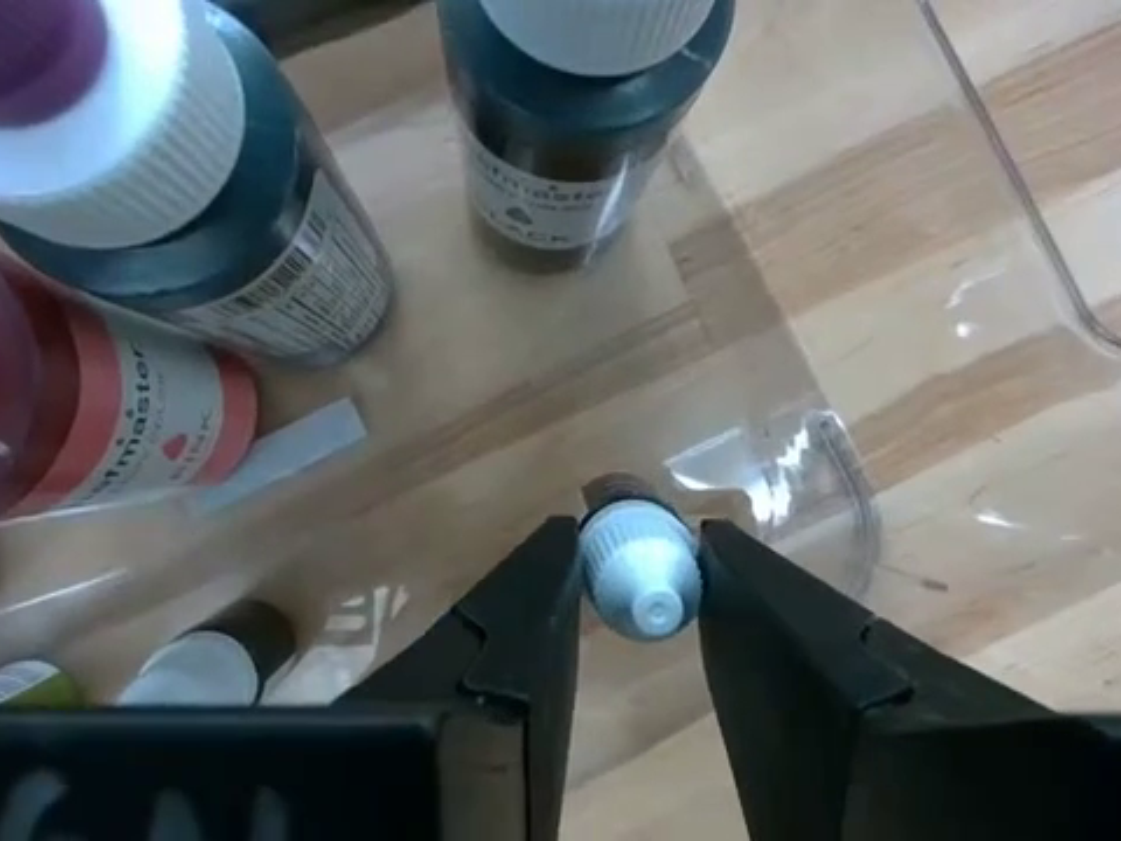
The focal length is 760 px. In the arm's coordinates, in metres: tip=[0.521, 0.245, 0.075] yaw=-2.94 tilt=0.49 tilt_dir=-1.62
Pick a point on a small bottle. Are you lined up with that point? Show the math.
Small bottle: at (157, 183)
Spot straight below the gripper: (650, 559)
Gap right in the picture ≈ -0.054 m
Gap up in the picture ≈ 0.036 m
Picture right, in the arm's axes = (cos(yaw), sin(yaw)) = (cos(-2.94), sin(-2.94)) = (-0.980, -0.200)
Picture up, in the arm's axes = (-sin(yaw), cos(yaw)) = (0.200, -0.980)
Move = gap right · picture right + gap up · picture up = -0.054 · (-0.980, -0.200) + 0.036 · (0.200, -0.980) = (0.060, -0.024) m
Goal = tip + move = (0.521, 0.245) + (0.060, -0.024) = (0.581, 0.221) m
Distance to move = √(0.060² + (-0.024)²) = 0.065 m
Lined up (within 0.02 m)? 0.065 ≥ 0.02, so no
